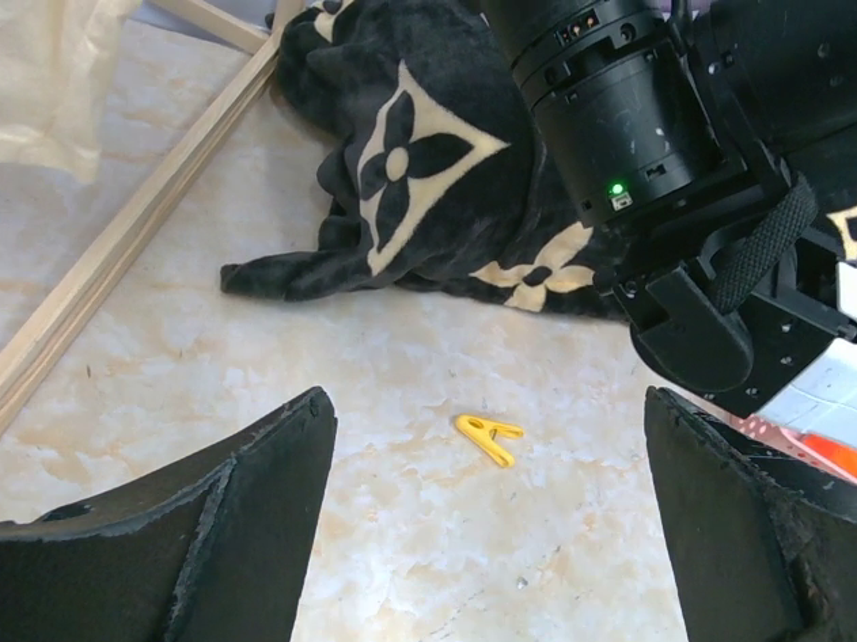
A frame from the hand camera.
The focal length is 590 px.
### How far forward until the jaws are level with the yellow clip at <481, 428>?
About 0.166 metres, forward only.

